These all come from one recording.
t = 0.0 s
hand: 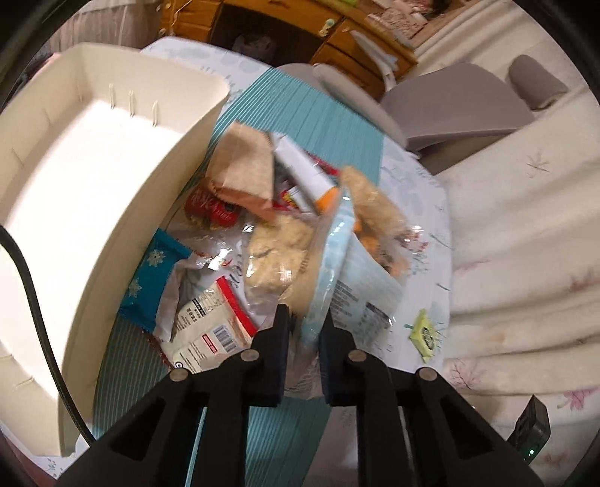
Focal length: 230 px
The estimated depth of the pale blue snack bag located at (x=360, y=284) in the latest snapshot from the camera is 0.130 m.
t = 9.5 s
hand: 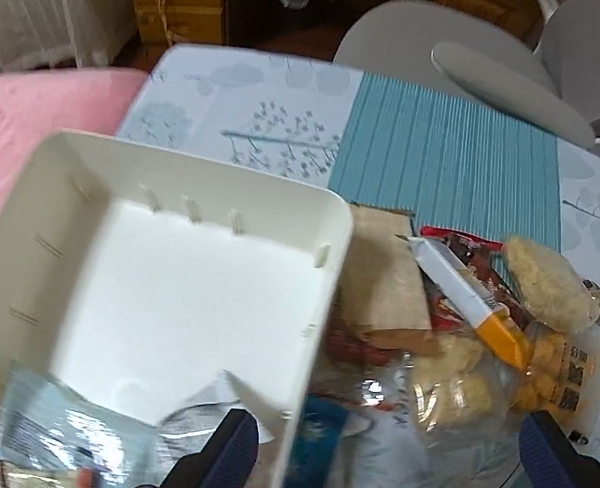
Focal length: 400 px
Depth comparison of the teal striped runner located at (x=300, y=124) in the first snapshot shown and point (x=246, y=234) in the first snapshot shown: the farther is the teal striped runner located at (x=300, y=124) in the first snapshot shown.
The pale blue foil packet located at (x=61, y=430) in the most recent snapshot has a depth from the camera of 0.230 m.
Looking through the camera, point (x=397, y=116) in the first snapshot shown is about 0.539 m away.
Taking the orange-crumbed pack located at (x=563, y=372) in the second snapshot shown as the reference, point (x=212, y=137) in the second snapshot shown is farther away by 0.110 m.
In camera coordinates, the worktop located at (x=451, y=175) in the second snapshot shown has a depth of 0.347 m.
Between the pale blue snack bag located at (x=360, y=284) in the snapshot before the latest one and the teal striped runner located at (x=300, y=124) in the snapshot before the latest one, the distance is 0.237 m.
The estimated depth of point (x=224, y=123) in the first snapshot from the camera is 0.221 m.
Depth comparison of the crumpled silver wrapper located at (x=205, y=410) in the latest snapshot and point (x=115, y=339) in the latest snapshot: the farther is point (x=115, y=339) in the latest snapshot.
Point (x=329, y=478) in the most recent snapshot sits 0.234 m from the camera.
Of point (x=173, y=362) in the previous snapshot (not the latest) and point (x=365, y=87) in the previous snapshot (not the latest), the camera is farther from point (x=365, y=87) in the previous snapshot (not the latest).
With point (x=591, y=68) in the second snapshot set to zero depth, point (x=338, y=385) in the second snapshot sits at -0.222 m.
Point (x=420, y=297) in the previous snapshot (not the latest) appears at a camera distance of 0.299 m.
